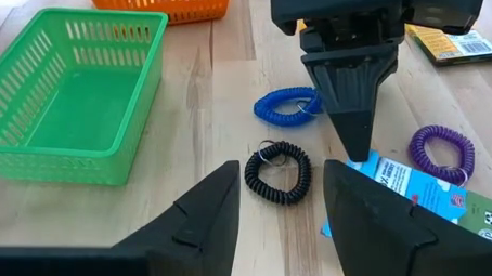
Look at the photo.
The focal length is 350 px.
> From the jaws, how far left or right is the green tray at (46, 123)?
left: 18.0 cm
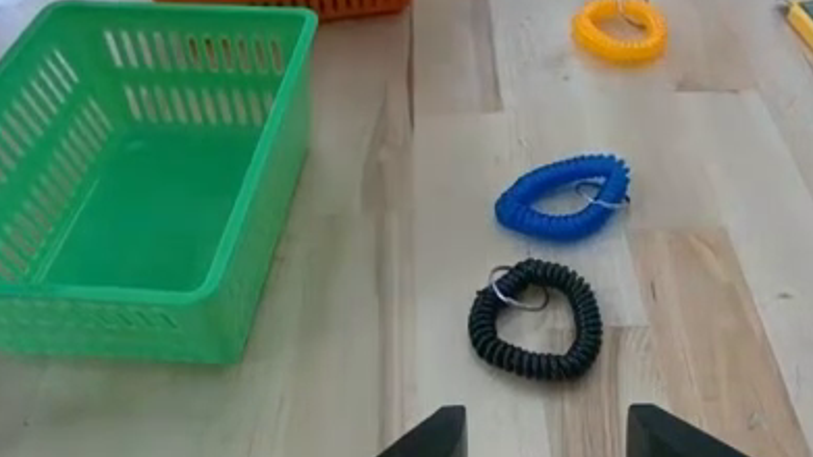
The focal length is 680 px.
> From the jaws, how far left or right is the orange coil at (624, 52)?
right: 5.9 cm
